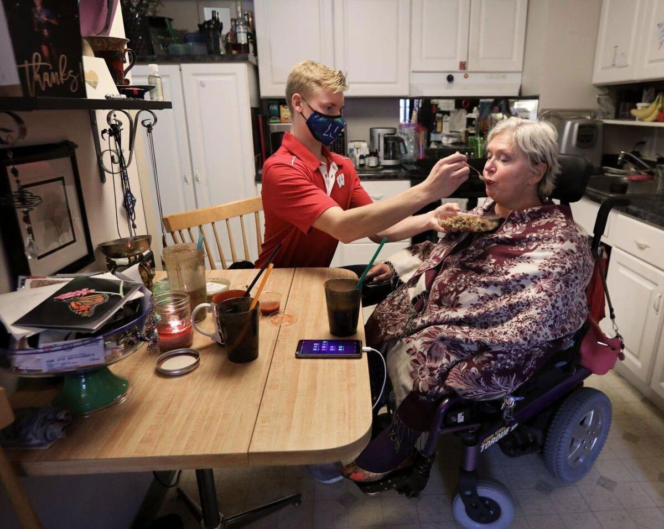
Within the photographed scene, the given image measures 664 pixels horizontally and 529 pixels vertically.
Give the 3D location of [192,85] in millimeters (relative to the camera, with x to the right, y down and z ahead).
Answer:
(-900, -1155, 2982)

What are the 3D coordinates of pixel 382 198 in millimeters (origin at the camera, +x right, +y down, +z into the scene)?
(349, -454, 3180)

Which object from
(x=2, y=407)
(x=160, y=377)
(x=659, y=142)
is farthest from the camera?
(x=659, y=142)

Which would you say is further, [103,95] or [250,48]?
[250,48]

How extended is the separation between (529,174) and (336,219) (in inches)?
24.4

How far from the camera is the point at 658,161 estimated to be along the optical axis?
276cm

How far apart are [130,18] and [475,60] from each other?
228cm

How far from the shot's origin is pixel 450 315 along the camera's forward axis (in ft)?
4.59

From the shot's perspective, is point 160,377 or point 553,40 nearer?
point 160,377

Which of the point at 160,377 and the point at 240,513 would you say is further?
the point at 240,513

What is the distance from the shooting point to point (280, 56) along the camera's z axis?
3.11 metres

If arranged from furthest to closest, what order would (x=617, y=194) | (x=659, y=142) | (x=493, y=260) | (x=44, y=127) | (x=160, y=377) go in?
(x=659, y=142) > (x=617, y=194) > (x=493, y=260) > (x=44, y=127) > (x=160, y=377)

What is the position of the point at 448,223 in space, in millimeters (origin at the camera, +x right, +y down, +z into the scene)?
(384, -135, 1520)

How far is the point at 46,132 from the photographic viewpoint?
1170mm

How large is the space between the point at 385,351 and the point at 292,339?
52 centimetres

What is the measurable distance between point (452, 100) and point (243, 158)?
5.35 feet

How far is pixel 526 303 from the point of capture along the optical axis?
1.30m

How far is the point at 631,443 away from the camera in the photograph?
1833 millimetres

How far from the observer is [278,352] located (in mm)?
1058

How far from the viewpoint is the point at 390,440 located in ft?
4.54

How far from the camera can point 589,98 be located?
311 centimetres

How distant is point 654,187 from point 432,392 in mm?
2063

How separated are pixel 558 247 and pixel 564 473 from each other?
831 mm
